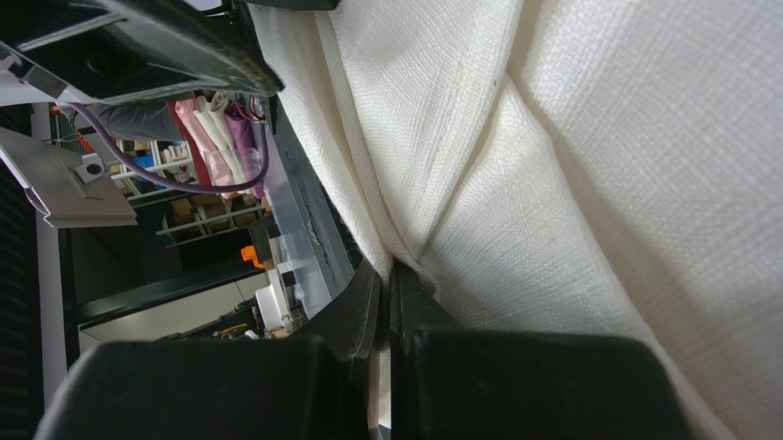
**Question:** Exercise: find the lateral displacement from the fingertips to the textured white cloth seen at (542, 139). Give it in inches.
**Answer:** right 1.2 in

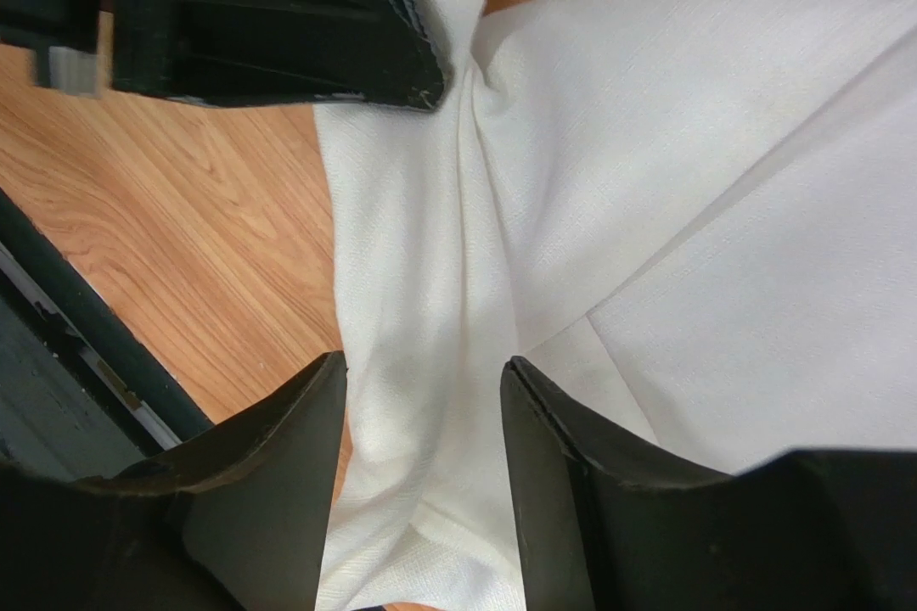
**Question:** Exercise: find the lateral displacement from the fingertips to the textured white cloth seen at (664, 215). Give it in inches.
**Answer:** right 3.1 in

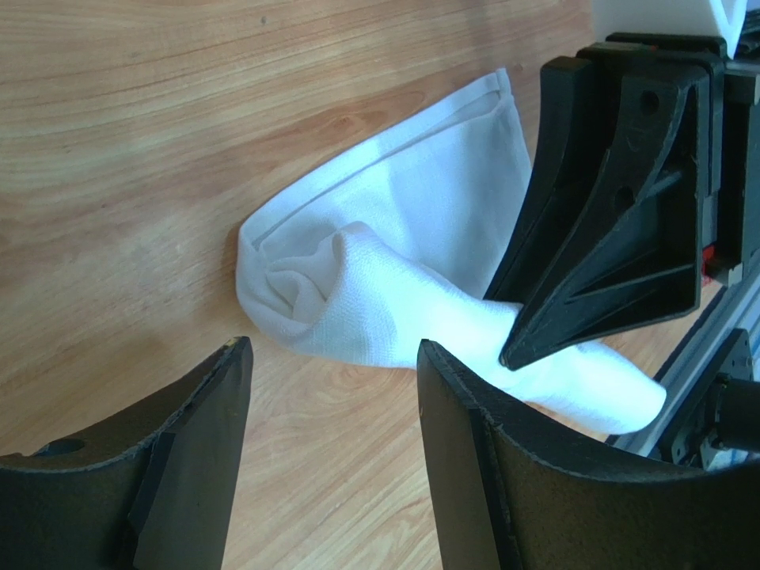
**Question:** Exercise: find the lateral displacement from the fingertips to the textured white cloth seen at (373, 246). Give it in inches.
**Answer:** right 0.5 in

